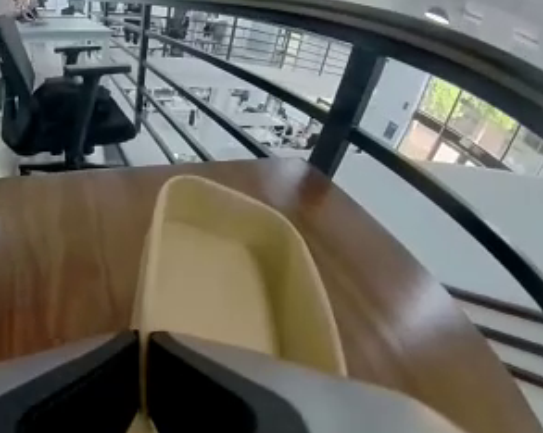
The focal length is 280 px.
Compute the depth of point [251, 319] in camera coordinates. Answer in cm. 17.0 centimetres
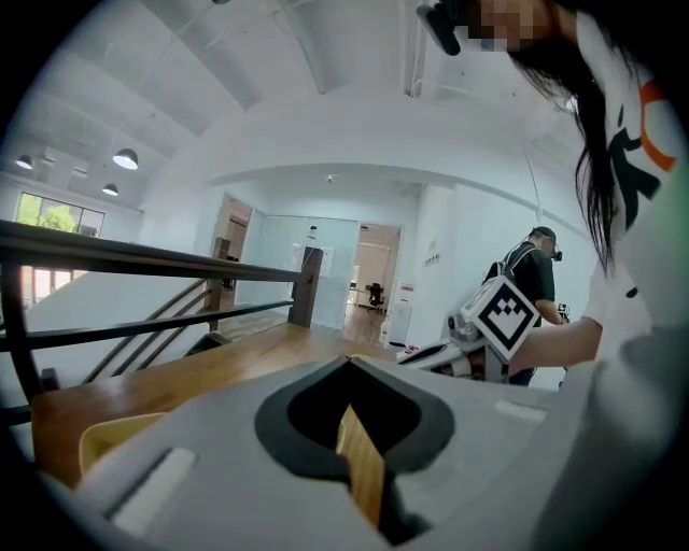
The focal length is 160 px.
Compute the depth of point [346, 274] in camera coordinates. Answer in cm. 336.2 centimetres
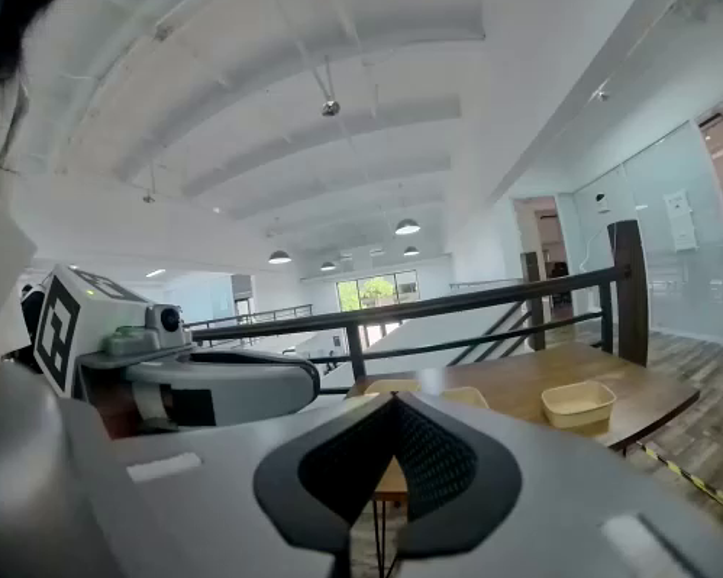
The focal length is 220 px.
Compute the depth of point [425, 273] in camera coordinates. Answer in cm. 548.1 centimetres
